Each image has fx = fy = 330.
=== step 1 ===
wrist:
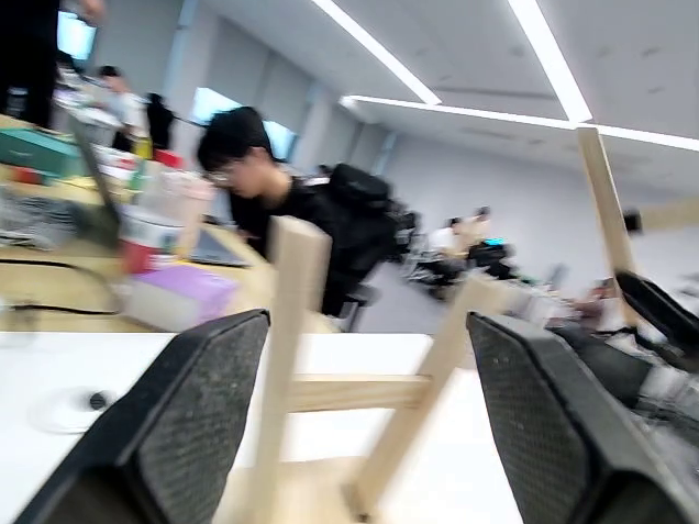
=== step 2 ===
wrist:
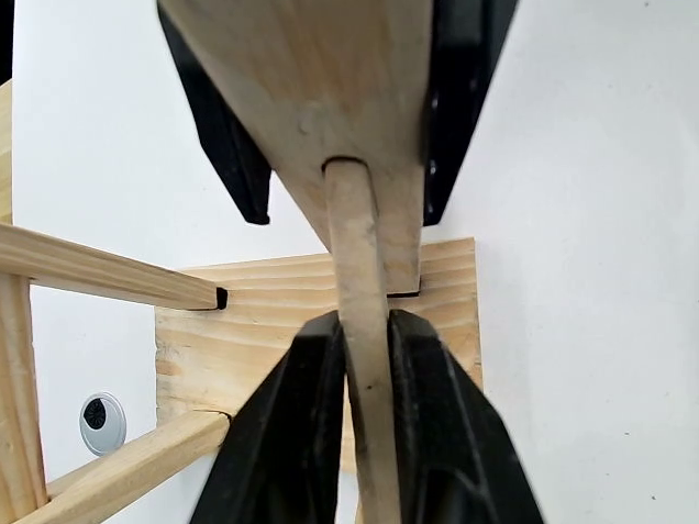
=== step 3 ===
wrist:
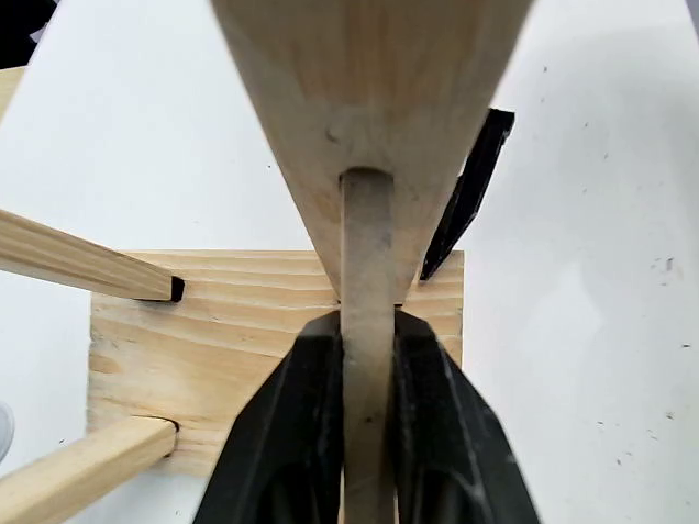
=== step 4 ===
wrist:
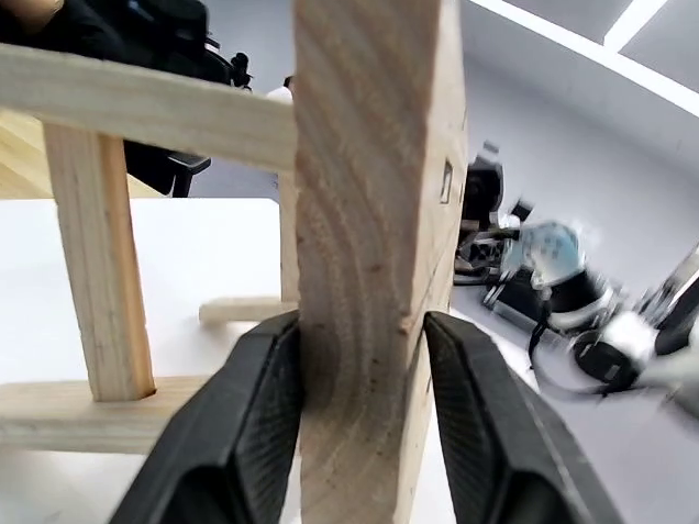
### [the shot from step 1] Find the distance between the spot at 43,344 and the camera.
33.4cm.

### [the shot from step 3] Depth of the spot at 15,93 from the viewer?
40.7cm.

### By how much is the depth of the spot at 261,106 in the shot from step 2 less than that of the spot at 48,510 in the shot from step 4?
10.1cm.

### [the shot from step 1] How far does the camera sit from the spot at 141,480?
4.7cm.

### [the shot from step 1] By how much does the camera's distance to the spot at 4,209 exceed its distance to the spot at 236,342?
47.4cm.

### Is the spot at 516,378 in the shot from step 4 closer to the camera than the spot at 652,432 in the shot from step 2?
Yes.

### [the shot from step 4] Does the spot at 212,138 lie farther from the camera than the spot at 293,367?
Yes.

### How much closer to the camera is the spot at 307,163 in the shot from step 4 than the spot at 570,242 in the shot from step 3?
16.5cm.

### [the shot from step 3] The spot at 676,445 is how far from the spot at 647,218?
15.4cm.

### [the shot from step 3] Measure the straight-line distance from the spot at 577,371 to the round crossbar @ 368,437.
20.4cm.

